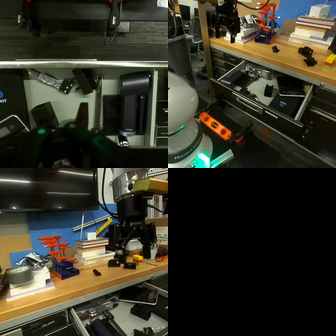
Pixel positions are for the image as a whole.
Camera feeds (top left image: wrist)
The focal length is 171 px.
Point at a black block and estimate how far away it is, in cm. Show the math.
Location: (45, 115)
Opposite edges: (35, 121), (54, 113)
Size in pixels = √((54 - 35)² + (121 - 113)²) = 21 px
Real size ≈ 5.6 cm
Distance = focal length · real size / size in pixels = 171 · 5.6 / 21 = 45.6 cm
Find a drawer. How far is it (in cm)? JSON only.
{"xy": [92, 64], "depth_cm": 41.4}
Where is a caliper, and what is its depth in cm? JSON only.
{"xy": [98, 103], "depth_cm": 50.0}
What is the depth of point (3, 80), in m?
0.45
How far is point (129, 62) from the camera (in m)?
0.42
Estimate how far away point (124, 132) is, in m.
0.47
